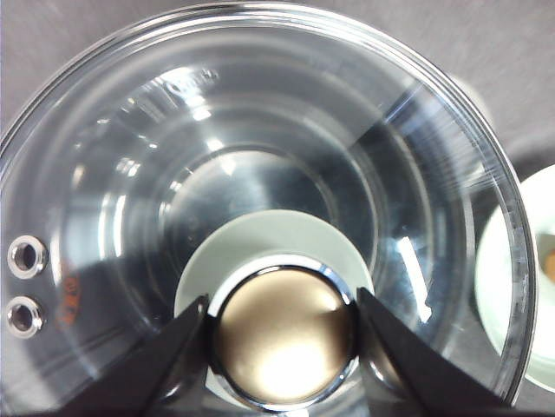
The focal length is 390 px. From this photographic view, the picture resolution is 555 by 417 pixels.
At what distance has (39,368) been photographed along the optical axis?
0.180 metres

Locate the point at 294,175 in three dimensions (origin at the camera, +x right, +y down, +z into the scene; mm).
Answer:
(4, -25, 302)

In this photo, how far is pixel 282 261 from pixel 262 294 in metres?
0.011

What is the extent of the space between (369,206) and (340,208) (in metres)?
0.022

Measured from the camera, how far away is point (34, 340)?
18.2 cm

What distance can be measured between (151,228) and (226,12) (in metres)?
0.168

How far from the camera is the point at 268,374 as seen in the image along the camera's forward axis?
11.2 cm

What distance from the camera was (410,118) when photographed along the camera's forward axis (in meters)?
0.204

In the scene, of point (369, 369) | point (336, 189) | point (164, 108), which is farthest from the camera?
point (336, 189)

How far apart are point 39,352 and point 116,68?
134 mm

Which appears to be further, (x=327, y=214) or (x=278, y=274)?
(x=327, y=214)

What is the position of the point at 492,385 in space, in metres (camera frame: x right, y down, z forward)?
(0.092, 0.080, 0.178)

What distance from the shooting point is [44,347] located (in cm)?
18.6

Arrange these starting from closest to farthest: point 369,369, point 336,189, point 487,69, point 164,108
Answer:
point 369,369 → point 164,108 → point 336,189 → point 487,69

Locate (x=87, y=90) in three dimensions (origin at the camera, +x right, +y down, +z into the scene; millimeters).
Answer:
(-87, -50, 171)

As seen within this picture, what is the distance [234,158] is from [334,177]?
76 millimetres

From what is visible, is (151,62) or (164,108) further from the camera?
(164,108)

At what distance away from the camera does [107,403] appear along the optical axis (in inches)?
2.89

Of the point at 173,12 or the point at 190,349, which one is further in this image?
the point at 173,12

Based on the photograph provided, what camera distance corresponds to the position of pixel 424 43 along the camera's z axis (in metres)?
0.352

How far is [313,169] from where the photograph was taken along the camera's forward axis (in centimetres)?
29.7

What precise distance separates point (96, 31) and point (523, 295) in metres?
0.365

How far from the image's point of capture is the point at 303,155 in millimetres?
295
